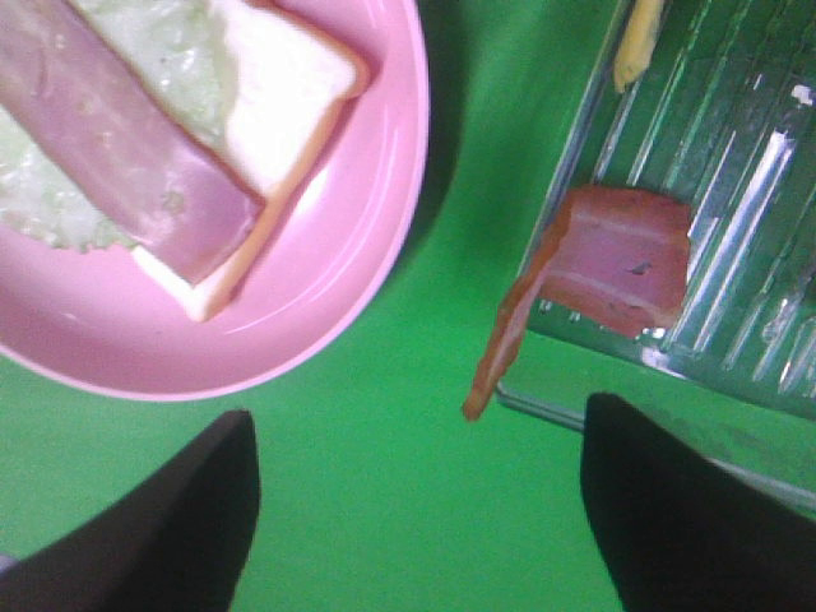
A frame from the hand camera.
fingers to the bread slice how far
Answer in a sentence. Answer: The bread slice is 13.3 centimetres away.
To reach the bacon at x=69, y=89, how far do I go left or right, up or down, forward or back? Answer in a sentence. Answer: 11.1 centimetres left, 5.6 centimetres up and 12.6 centimetres forward to get there.
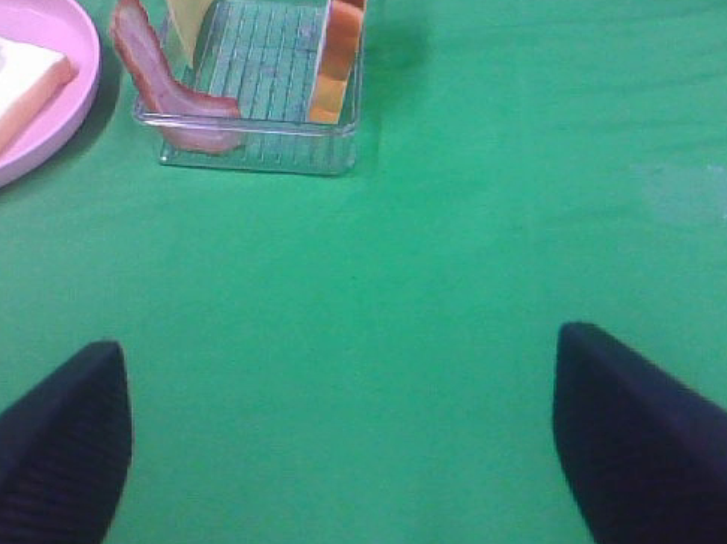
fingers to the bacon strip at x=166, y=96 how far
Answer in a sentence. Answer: The bacon strip at x=166, y=96 is 36.0 centimetres away.
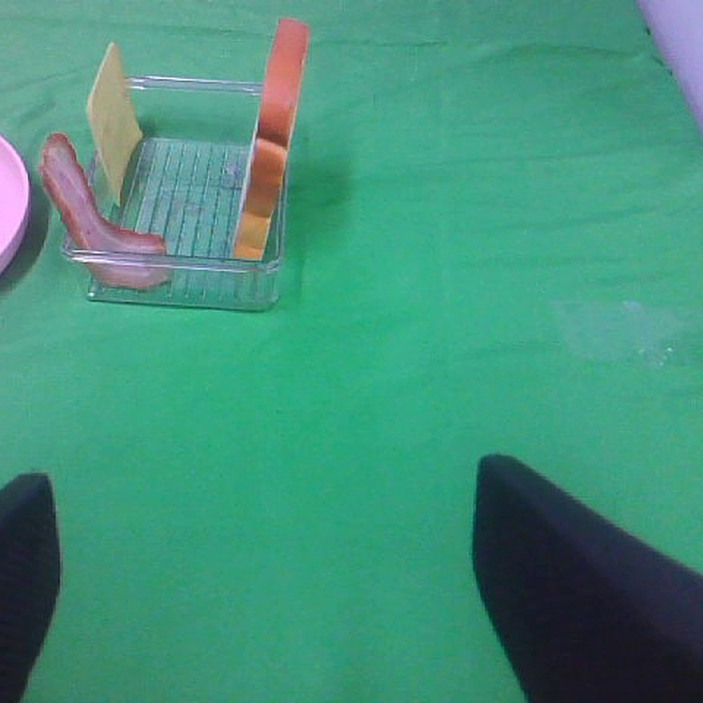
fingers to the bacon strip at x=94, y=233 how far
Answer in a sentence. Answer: The bacon strip at x=94, y=233 is 36.0 centimetres away.
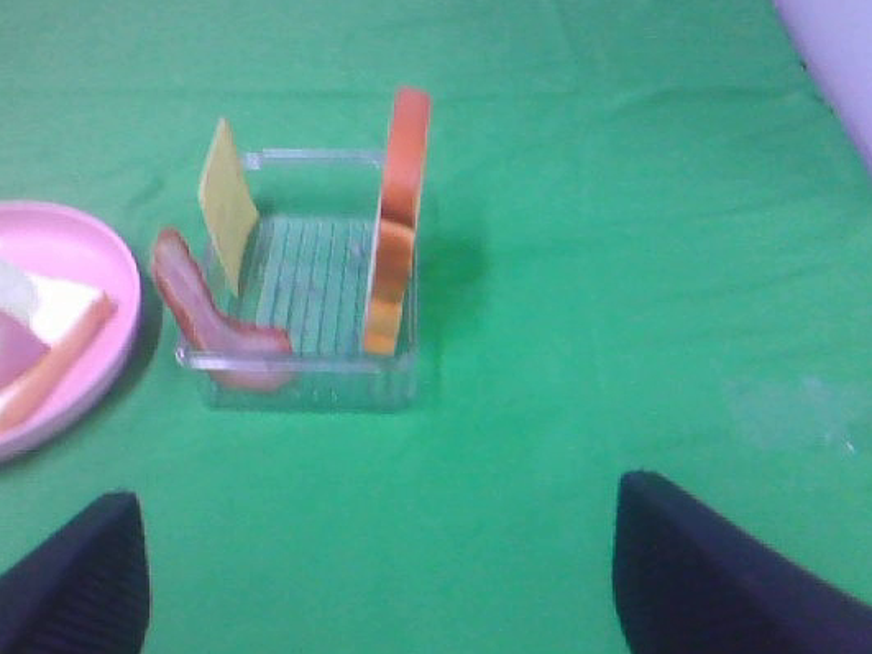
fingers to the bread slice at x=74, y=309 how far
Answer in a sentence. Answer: The bread slice at x=74, y=309 is 42.8 centimetres away.
